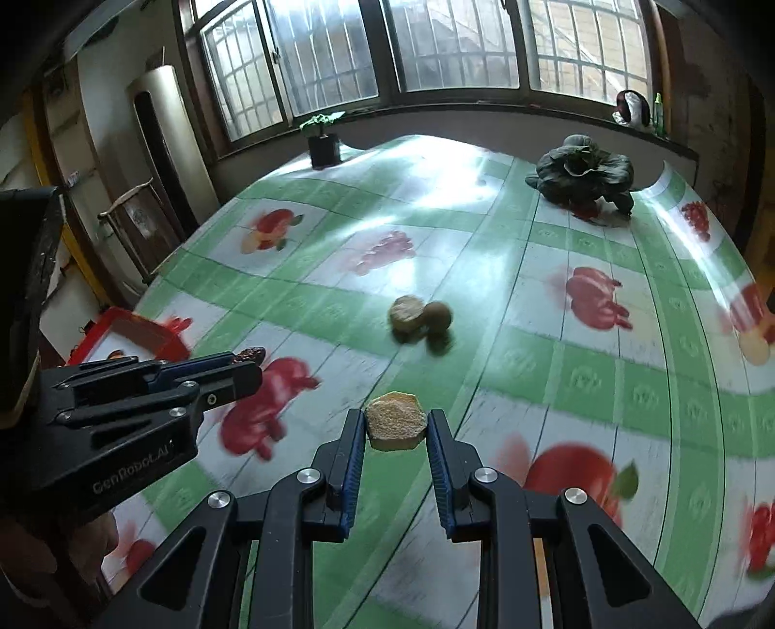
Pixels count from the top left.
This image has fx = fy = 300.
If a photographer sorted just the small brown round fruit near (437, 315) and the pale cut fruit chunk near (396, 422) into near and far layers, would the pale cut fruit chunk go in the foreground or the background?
The foreground.
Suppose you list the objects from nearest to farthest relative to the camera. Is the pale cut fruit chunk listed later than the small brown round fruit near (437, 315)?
No.
